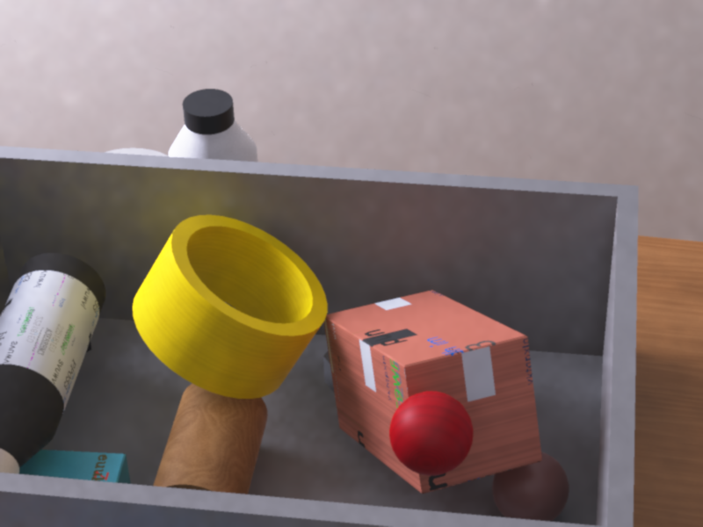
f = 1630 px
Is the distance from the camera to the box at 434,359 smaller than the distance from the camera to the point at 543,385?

yep

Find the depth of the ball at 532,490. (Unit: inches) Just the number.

32.6

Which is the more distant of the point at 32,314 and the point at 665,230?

point at 665,230

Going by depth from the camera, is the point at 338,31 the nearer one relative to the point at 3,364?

nope

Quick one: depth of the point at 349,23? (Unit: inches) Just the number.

51.9

